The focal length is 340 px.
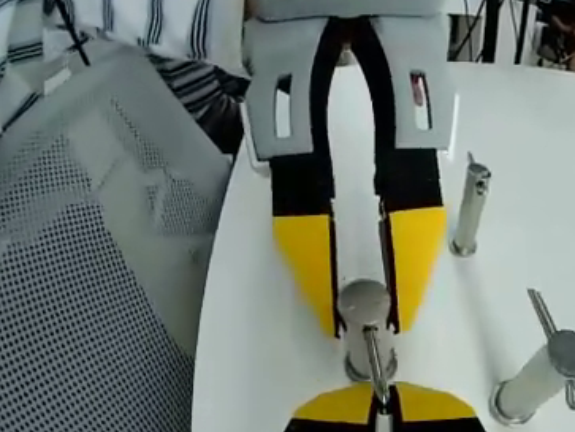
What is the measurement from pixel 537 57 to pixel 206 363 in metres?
2.473

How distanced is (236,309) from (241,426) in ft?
0.239

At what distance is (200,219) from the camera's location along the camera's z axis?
0.284 meters

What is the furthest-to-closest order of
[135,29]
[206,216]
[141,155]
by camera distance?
[206,216], [141,155], [135,29]

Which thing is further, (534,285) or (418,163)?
(534,285)

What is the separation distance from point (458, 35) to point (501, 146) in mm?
2015

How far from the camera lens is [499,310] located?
15.7 centimetres

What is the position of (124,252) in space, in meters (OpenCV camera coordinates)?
(-0.118, 0.023, 0.220)

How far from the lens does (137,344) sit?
0.200 m

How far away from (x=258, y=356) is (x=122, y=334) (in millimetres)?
97

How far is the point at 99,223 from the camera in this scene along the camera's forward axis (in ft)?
0.688

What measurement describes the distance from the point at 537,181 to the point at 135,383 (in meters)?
0.348

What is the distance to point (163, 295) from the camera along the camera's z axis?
0.767 feet

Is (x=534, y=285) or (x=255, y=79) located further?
(x=534, y=285)

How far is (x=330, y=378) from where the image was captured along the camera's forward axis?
15.5 cm

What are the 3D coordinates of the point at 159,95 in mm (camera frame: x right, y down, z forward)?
(-121, -108, 278)

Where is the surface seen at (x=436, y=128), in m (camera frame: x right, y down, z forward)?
(0.053, -0.033, 0.112)

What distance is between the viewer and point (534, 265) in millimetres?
172

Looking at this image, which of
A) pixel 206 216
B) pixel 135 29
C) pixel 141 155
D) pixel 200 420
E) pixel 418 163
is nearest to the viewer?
pixel 418 163

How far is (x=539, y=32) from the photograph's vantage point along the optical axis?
59.49 inches

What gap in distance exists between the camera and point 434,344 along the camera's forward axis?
0.155 meters

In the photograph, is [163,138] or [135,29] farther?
[163,138]

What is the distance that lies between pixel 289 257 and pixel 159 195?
7.07 inches
